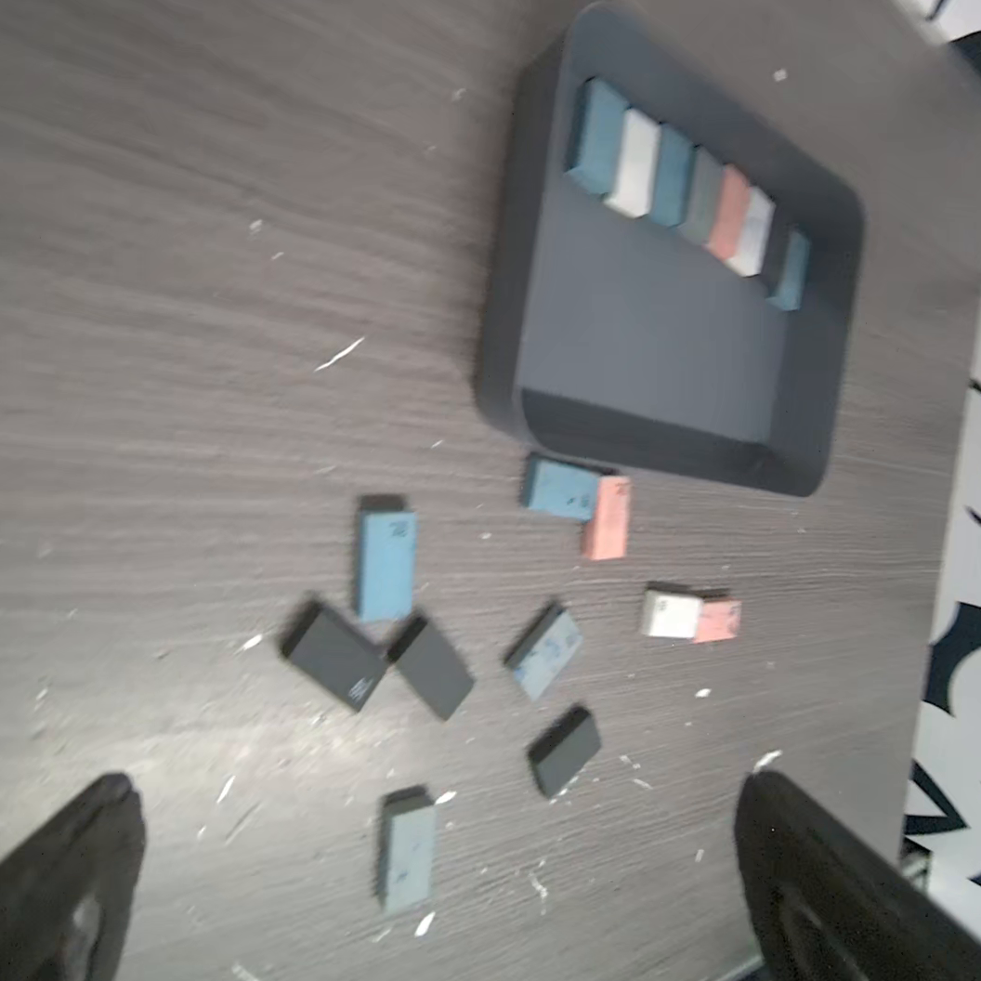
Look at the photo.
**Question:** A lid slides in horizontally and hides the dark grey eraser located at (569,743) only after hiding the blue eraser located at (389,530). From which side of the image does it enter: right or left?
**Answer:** left

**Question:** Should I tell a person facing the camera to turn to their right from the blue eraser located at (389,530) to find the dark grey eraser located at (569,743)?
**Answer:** no

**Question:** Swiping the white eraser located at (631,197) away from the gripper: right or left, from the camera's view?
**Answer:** right

